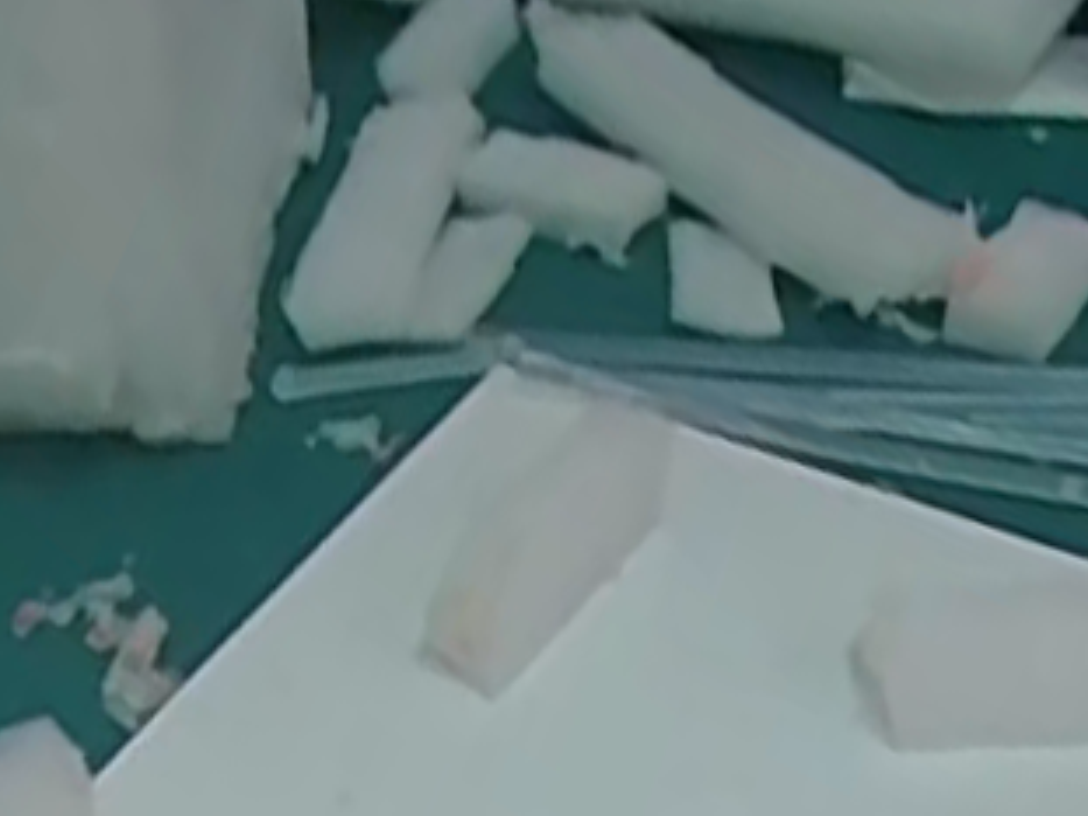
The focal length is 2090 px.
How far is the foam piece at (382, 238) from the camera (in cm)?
62.6
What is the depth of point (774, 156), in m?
0.62
